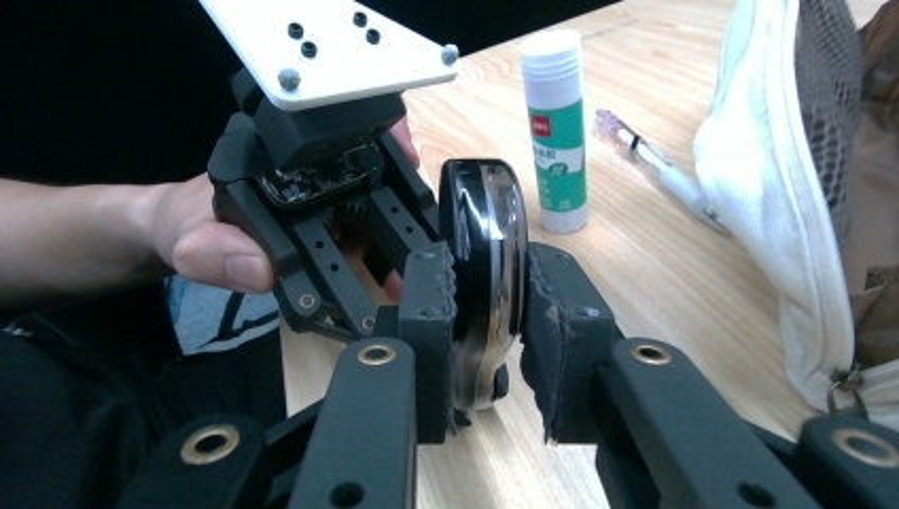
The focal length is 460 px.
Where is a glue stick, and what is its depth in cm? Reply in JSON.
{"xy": [550, 49], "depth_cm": 19.0}
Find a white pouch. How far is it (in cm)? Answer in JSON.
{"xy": [798, 136], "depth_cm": 11.3}
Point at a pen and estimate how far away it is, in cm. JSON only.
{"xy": [609, 128], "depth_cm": 31.4}
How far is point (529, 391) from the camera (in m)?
0.182
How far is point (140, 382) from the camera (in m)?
0.337
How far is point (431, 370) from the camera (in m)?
0.078
